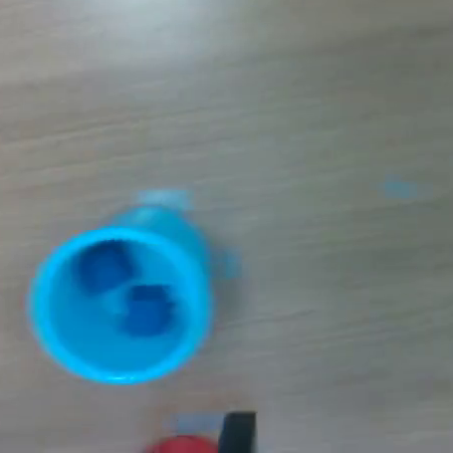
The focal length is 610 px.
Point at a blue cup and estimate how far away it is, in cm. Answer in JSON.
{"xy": [120, 299], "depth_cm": 42.5}
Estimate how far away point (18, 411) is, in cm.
45.9
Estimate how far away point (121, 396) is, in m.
0.458
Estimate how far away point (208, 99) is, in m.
0.389
